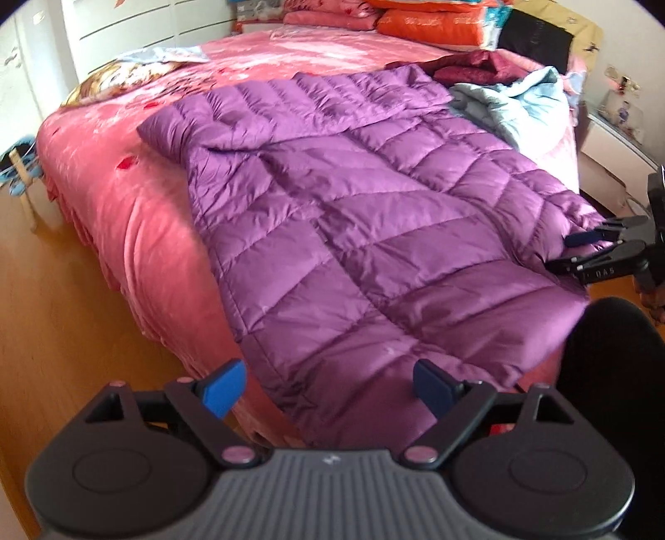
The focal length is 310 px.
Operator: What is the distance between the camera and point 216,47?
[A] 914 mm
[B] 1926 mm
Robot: [A]
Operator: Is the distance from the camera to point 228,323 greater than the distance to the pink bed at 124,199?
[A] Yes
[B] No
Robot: [B]
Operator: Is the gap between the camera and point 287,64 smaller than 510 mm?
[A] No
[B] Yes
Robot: [A]
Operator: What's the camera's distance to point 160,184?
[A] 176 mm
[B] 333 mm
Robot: [B]
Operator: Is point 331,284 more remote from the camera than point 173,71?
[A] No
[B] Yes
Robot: [A]
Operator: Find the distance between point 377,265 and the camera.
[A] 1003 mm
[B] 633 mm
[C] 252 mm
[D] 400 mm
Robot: [C]
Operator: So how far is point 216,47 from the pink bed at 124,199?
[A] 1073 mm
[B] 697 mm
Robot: [A]
